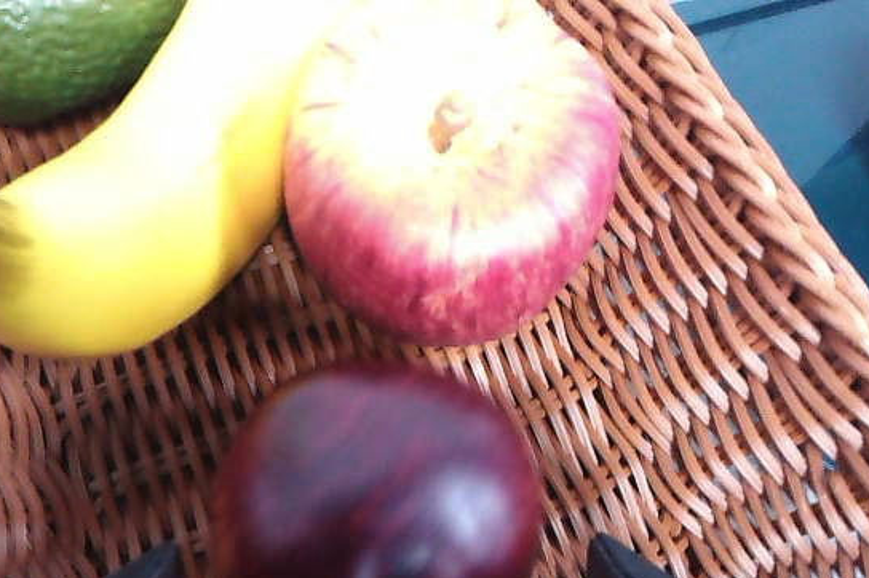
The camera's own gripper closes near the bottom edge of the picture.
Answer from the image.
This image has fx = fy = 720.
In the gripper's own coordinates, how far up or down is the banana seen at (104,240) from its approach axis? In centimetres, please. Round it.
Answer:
5 up
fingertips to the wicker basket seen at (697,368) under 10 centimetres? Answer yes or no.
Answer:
Yes
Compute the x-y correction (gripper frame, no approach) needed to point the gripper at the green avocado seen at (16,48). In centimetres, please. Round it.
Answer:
8 left, 8 up
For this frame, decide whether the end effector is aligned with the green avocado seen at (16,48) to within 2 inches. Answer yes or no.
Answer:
No
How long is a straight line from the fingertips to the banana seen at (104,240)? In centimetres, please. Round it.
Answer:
7
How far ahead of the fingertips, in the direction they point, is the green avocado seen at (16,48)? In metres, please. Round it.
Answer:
0.07
